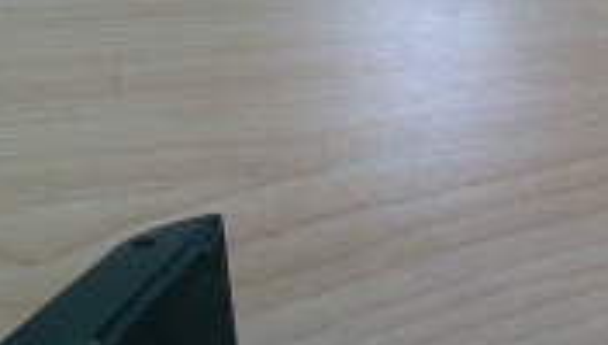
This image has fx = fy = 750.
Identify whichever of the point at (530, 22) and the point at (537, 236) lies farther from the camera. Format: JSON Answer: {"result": "point at (530, 22)"}
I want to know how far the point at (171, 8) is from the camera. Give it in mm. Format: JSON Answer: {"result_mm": 210}
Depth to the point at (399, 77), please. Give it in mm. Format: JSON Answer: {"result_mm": 187}
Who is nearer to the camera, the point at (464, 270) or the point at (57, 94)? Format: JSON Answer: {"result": "point at (464, 270)"}
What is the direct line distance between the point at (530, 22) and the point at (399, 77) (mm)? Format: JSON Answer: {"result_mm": 45}
